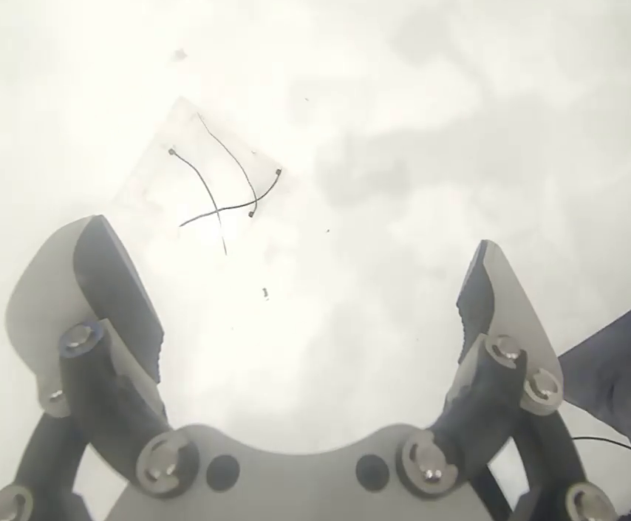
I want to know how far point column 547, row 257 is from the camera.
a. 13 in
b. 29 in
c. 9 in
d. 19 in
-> a
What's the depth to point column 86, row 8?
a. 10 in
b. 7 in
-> a
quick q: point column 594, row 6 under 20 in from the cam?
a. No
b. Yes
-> b
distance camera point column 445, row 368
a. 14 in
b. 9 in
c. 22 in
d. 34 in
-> a
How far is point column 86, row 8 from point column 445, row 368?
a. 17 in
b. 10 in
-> a
